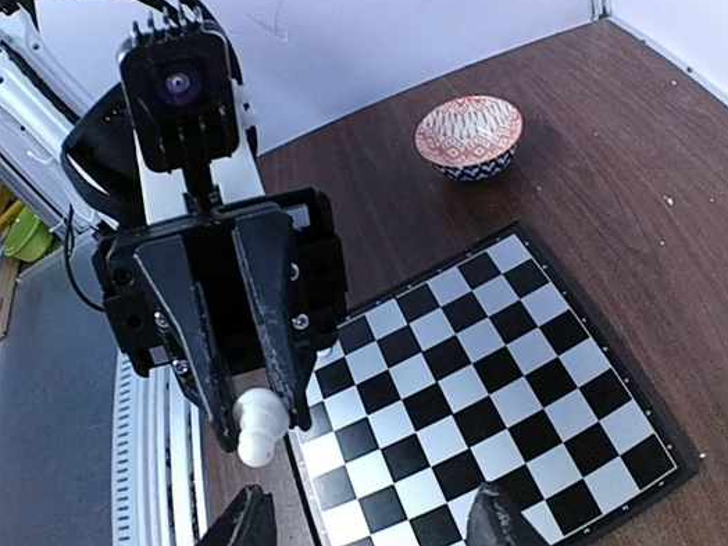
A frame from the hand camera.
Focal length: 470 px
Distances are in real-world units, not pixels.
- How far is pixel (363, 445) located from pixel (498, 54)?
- 22.6 inches
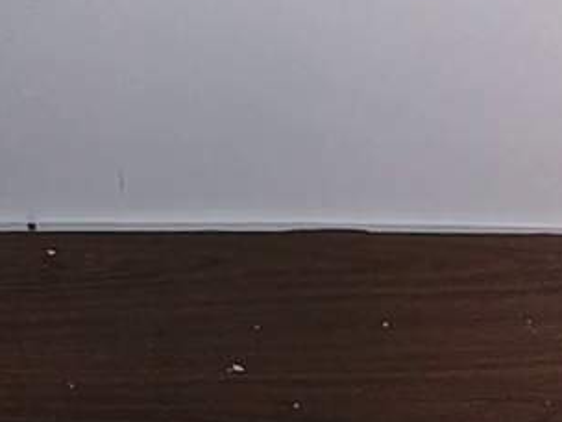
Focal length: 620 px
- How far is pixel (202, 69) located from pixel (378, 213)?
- 9.8 inches
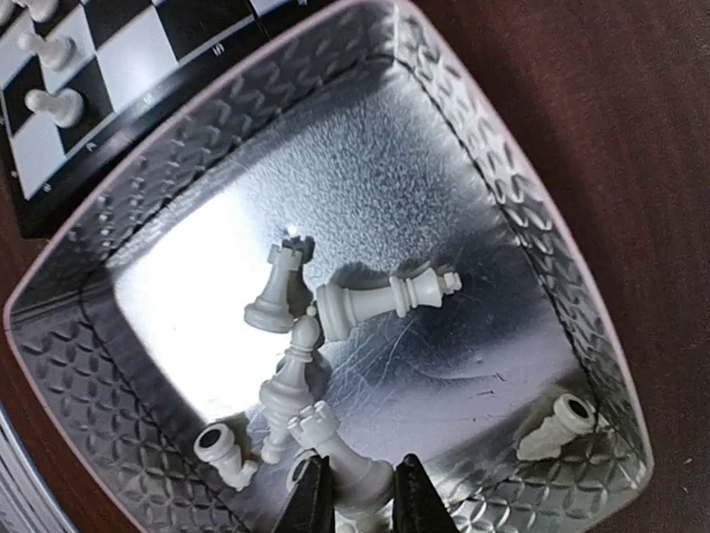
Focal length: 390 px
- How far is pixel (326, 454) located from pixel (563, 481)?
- 4.0 inches
